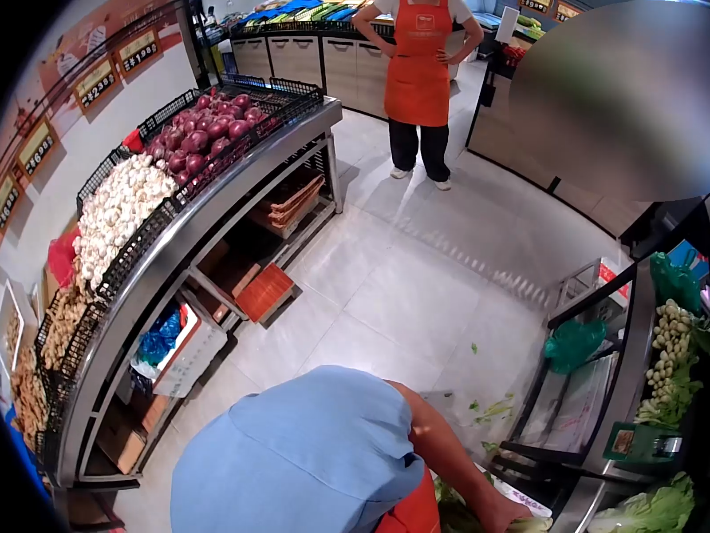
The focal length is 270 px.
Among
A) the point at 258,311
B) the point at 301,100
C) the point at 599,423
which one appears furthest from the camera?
the point at 258,311

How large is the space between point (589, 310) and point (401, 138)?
1713mm

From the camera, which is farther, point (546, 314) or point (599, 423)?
point (546, 314)

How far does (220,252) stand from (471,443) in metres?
1.651

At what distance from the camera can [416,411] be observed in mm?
332

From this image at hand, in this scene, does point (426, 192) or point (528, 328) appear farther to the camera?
point (426, 192)

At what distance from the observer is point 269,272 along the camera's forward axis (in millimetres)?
1341

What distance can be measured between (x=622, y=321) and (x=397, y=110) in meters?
1.810

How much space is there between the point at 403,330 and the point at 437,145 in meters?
1.157

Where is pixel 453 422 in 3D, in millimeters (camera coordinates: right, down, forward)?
(471, 789, 1139)

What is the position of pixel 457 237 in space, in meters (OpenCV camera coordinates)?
(0.630, -0.184, 1.592)

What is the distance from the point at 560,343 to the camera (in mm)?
1104

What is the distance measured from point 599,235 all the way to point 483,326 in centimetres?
168.4

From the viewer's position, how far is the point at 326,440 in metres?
0.136

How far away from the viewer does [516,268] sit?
1.500m

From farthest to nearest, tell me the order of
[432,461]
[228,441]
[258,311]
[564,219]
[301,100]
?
[564,219]
[258,311]
[301,100]
[432,461]
[228,441]

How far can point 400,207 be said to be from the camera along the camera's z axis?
1.733 meters

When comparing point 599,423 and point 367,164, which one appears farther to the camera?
point 367,164

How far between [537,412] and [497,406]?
0.271 m

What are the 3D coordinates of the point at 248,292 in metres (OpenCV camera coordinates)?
(-0.539, 0.127, 1.293)

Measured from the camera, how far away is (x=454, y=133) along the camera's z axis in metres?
2.039

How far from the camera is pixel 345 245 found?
5.131 ft

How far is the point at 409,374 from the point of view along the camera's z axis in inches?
50.59
